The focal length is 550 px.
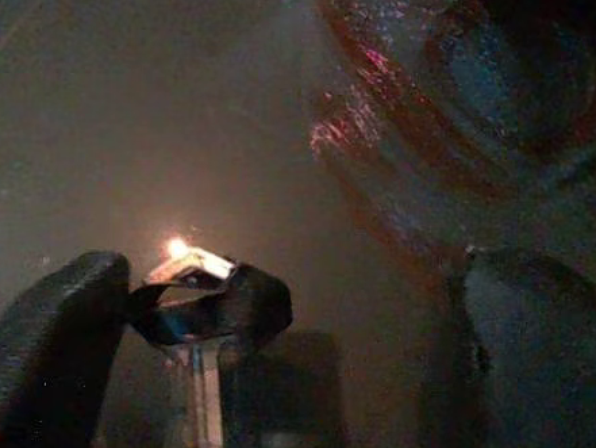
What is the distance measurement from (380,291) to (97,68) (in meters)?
0.11

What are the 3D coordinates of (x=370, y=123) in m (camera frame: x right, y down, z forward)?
(0.021, -0.029, 0.159)

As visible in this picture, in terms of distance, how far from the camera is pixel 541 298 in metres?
0.08

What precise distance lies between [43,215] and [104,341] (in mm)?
78

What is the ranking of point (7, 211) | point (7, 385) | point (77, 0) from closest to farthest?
point (7, 385) < point (7, 211) < point (77, 0)

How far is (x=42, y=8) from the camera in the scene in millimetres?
179

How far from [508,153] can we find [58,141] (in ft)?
0.43

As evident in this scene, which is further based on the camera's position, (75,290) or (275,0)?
(275,0)

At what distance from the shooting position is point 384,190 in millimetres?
153

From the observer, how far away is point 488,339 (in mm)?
91

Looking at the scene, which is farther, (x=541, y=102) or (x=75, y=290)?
(x=541, y=102)

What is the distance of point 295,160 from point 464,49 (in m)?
0.06

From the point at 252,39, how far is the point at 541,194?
9.7 centimetres

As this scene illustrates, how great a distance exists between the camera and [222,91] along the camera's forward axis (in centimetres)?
16.7

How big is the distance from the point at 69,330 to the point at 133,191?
0.279 ft

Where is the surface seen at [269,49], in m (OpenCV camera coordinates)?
(-0.009, -0.055, 0.173)

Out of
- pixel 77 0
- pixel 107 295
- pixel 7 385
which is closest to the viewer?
pixel 7 385

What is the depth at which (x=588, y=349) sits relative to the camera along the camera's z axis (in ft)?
0.24

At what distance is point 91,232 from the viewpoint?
0.15 metres

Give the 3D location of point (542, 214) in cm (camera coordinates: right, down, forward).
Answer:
(6.3, -0.2, 14.7)

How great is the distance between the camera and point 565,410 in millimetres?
75

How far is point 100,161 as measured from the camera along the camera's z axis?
15.8 cm

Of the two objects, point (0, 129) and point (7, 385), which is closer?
point (7, 385)
